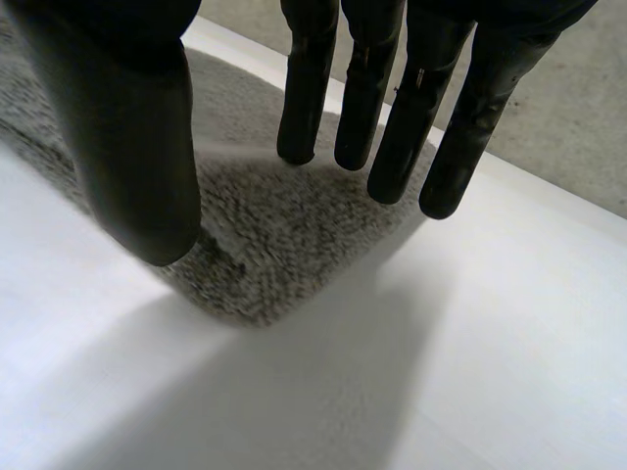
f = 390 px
1. how about pixel x=593, y=146, is it farther than 10 inches from the camera
Return a boolean.
true
2. Checking: how far is pixel x=594, y=55 from my camera right now?
19.5 inches
3. How far does pixel x=612, y=200 lie from the point of view of this shot?
20.7 inches
4. Work out how far pixel x=591, y=16 is from the camera's viewpoint.
19.1 inches
5. Tell me the distance between pixel x=612, y=200 and pixel x=593, y=146.
3.1 inches
